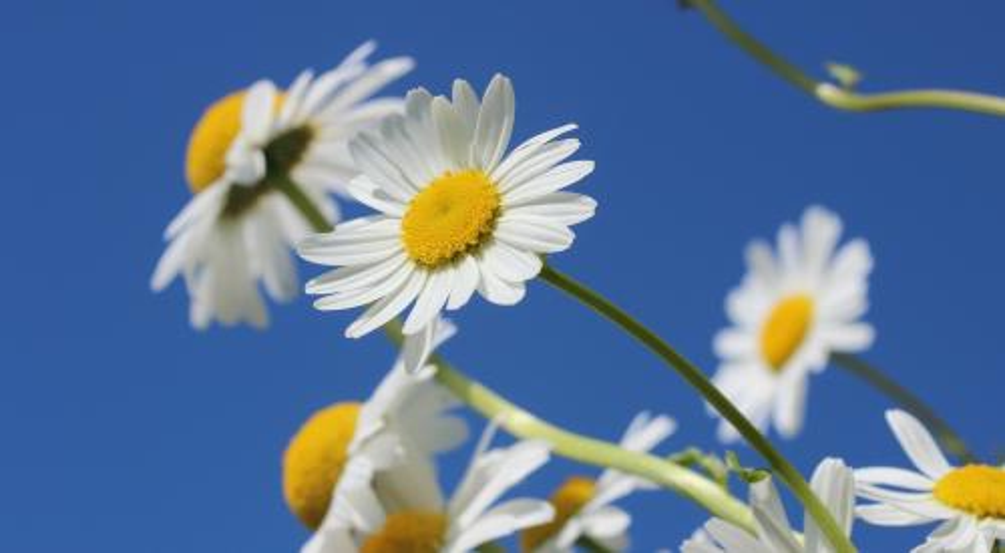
Question: Given the yellow pollen disc at column 318, row 461 and the daisy in full bloom at column 449, row 210, return the one farther from the camera.
Answer: The yellow pollen disc.

Question: Given the point at column 547, row 190 and the point at column 503, row 463, return the one farther from the camera.
Answer: The point at column 503, row 463.

Question: Given the point at column 545, row 177 and the point at column 539, row 437, return the one farther from the camera.
Answer: The point at column 539, row 437.

Question: How long would a straight line from the daisy in full bloom at column 449, row 210 to the yellow pollen disc at column 318, row 461 be?
Answer: Approx. 0.087 metres.

